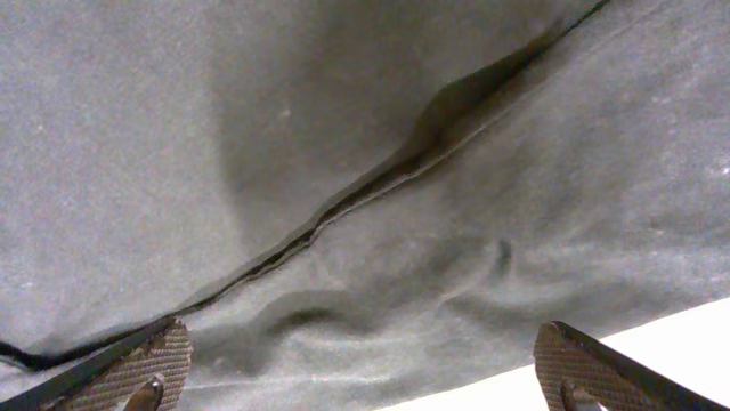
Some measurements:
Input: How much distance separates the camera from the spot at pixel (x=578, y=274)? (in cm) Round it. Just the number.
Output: 17
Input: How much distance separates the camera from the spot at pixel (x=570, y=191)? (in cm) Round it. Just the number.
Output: 15
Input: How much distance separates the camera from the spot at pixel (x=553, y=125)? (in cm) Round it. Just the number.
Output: 13
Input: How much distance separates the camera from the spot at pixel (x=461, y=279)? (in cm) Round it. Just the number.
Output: 18
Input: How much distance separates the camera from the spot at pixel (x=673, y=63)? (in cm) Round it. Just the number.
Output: 12
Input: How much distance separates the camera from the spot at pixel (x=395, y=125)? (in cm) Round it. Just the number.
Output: 13
